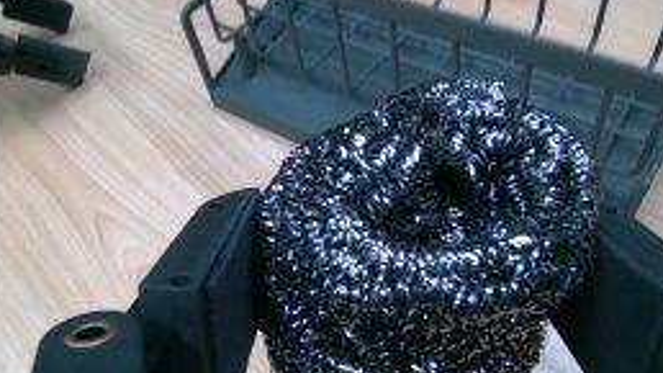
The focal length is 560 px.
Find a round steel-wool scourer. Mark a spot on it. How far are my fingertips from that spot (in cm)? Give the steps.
Where the fingertips would meet: at (405, 245), depth ≈ 11.2 cm
Round steel-wool scourer: at (427, 207), depth ≈ 8.8 cm
Ahead = object depth − fingertip depth = 8.8 − 11.2 = -2.4 cm
Right of the fingertips ≈ 0.2 cm
Down from the fingertips ≈ -0.7 cm
Total distance = √(ahead² + right² + down²) = √((-2.4)² + 0.2² + (-0.7)²) = 2.5 cm
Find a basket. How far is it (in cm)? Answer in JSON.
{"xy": [564, 1], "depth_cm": 35.4}
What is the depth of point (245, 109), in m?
0.307
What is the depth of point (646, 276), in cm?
7.4
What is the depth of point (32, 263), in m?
0.271
